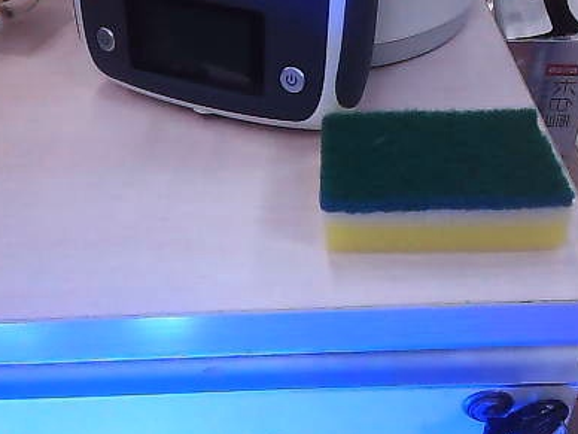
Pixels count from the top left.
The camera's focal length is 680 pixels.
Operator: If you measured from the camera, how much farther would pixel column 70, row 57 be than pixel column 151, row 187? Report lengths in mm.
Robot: 113
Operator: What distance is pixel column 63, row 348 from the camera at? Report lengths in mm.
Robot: 289
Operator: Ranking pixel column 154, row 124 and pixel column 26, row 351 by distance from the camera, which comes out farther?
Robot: pixel column 154, row 124
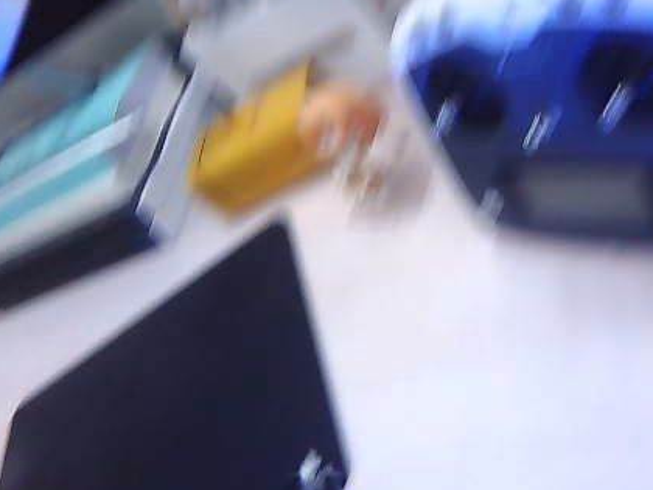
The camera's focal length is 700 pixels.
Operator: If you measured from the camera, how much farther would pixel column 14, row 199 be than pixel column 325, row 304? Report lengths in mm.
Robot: 242
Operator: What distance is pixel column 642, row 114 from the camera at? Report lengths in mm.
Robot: 283
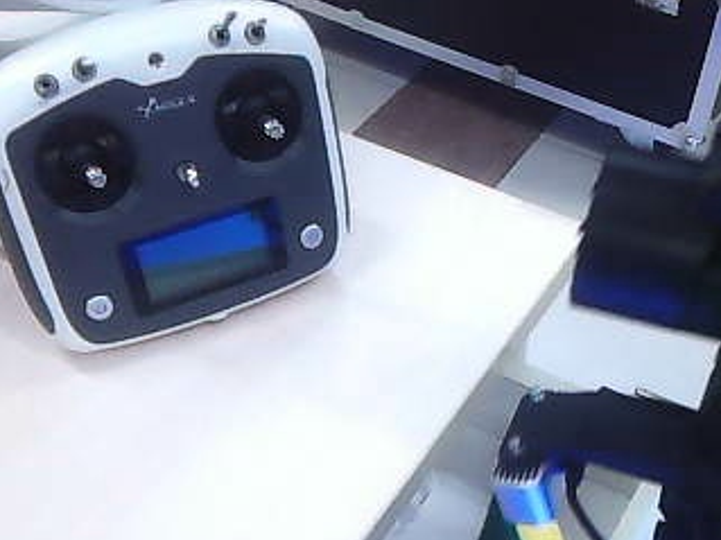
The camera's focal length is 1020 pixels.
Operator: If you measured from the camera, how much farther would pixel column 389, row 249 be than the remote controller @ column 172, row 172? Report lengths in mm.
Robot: 102
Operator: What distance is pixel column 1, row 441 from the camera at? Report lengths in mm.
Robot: 516
